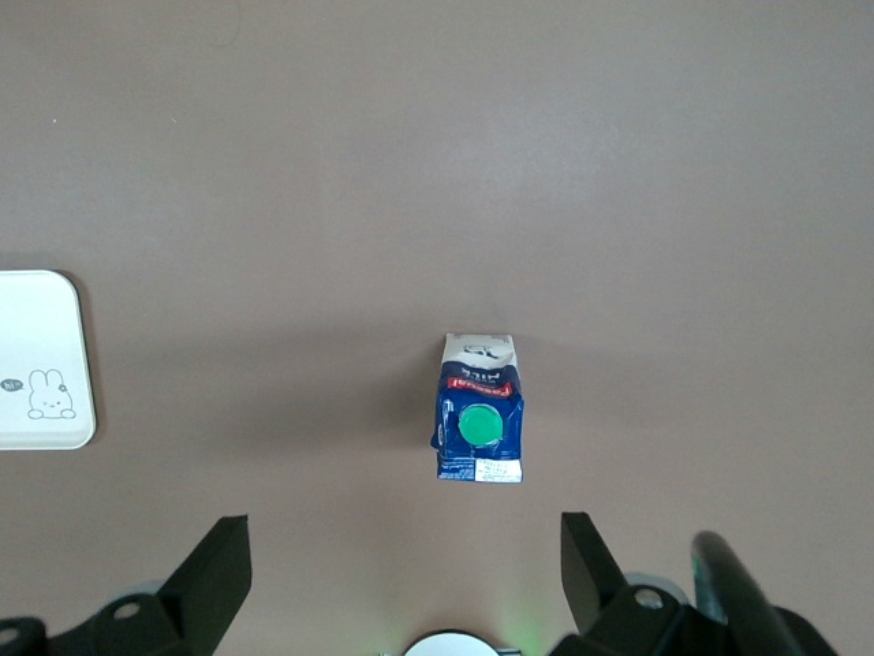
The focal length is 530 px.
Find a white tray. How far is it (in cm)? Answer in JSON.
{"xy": [47, 403], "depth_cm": 63.7}
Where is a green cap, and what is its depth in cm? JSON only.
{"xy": [481, 424], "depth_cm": 43.4}
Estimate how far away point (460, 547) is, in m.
0.651
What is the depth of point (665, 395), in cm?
60.3
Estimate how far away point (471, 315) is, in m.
0.598
